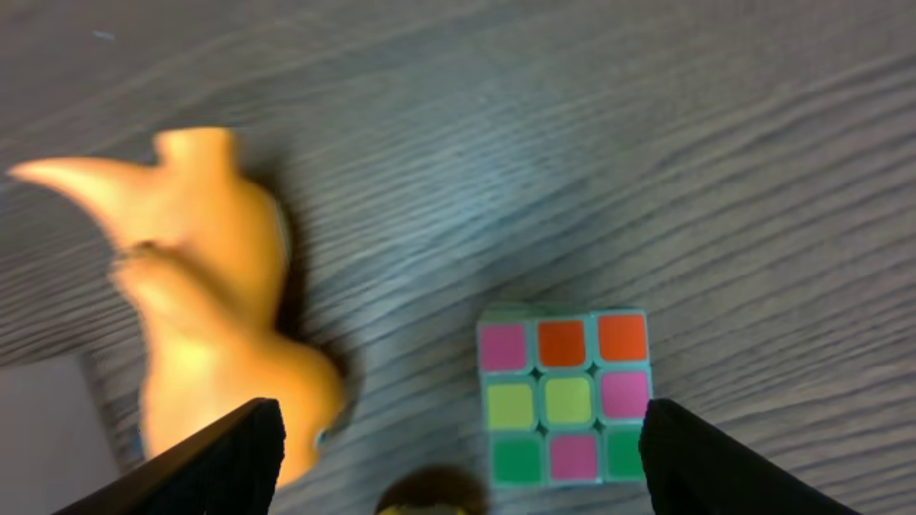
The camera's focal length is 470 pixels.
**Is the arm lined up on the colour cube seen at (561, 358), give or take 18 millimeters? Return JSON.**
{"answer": false}

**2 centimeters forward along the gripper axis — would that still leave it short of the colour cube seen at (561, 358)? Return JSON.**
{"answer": true}

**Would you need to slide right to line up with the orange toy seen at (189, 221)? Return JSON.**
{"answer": false}

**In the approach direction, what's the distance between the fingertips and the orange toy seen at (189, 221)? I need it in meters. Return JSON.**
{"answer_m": 0.078}

